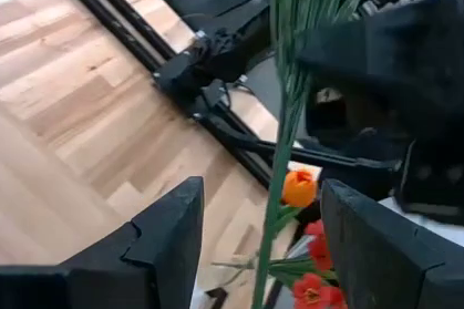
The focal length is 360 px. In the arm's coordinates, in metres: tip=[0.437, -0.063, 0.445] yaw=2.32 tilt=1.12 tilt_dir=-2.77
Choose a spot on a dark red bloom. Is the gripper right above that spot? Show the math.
Dark red bloom: at (312, 292)
Where the gripper would land: below the picture
Gap right in the picture ~ 0.197 m
Gap up in the picture ~ 0.030 m
Picture right, in the arm's axes = (cos(yaw), sin(yaw)) = (cos(2.32), sin(2.32)) = (-0.681, 0.732)
Picture up, in the arm's axes = (-sin(yaw), cos(yaw)) = (-0.732, -0.681)
Move = gap right * picture right + gap up * picture up = 0.197 * (-0.681, 0.732) + 0.030 * (-0.732, -0.681) = (-0.156, 0.124) m
Goal = tip + move = (0.437, -0.063) + (-0.156, 0.124) = (0.281, 0.061) m
Distance to move = sqrt((-0.156)**2 + 0.124**2) = 0.199 m
Lined up (within 0.02 m)? 0.199 >= 0.02, so no
